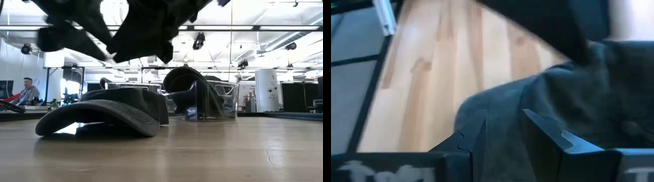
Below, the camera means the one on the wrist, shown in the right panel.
### Right or left: which way to slide the gripper toward the cap at (573,101)?
A. right B. left
A

### How much does the wrist need to advance for the fingertips to be even with the cap at (573,101)?
A. 4.1 centimetres B. 2.1 centimetres C. 15.7 centimetres D. 8.1 centimetres
D

